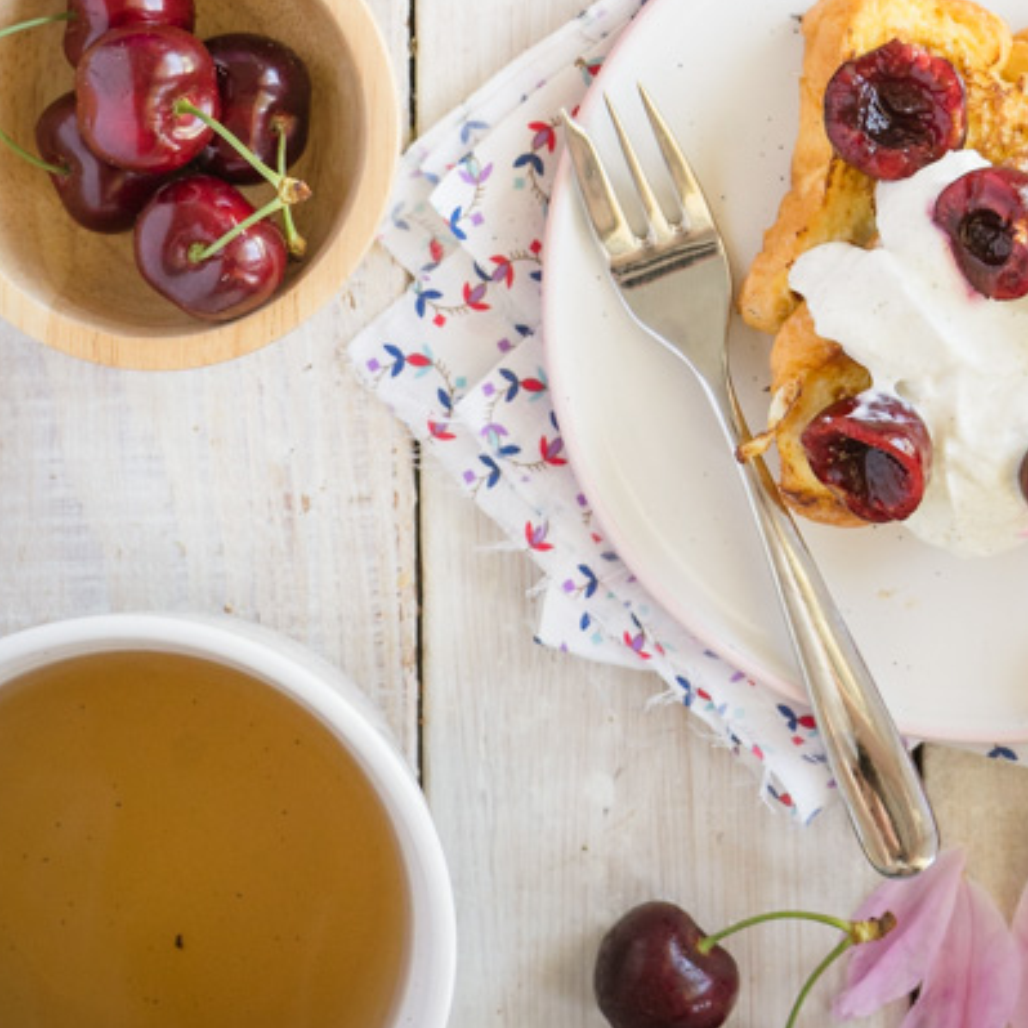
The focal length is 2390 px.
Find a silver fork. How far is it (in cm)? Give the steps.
Pixel: (815, 622)
Endpoints: (606, 104), (915, 869)
Size in pixels = √((915 − 606)² + (869 − 104)²) = 825 px
Actual size ≈ 15.5 cm
Distance from the camera = focal length × actual size ÷ size in pixels = 2390 × 15.5 ÷ 825 = 44.9 cm
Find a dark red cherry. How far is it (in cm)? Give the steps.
Pixel: (194, 233)
Endpoints: (148, 204), (271, 295)
Size in pixels = √((271 − 148)² + (295 − 204)²) = 153 px
Actual size ≈ 2.7 cm
Distance from the camera = focal length × actual size ÷ size in pixels = 2390 × 2.7 ÷ 153 = 42.2 cm
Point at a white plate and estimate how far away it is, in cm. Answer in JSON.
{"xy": [740, 158], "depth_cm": 45.8}
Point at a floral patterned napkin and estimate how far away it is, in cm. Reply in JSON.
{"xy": [521, 444], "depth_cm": 46.2}
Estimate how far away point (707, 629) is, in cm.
45.2
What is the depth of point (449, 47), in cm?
46.7
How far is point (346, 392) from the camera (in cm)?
46.8
